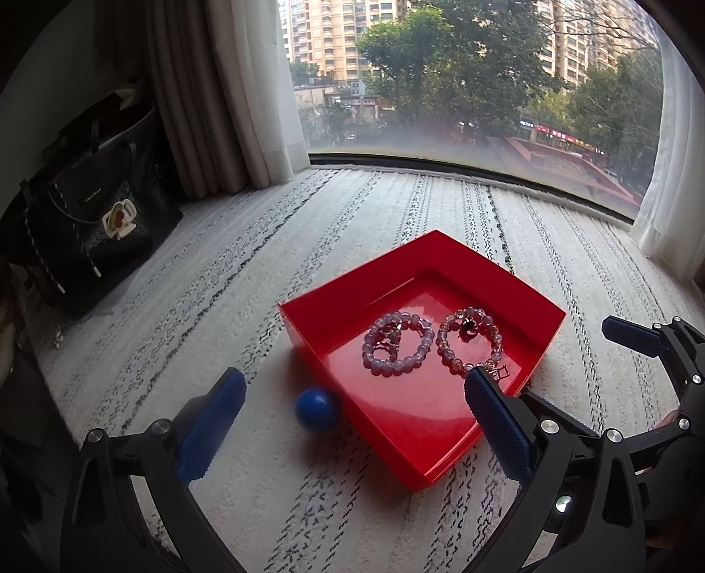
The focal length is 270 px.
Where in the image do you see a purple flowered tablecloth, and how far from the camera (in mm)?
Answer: I don't see the purple flowered tablecloth anywhere in the frame.
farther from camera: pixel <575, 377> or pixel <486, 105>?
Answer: Probably pixel <486, 105>.
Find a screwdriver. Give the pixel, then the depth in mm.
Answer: I can't tell, because I don't see any screwdriver.
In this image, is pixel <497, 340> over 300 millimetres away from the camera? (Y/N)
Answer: N
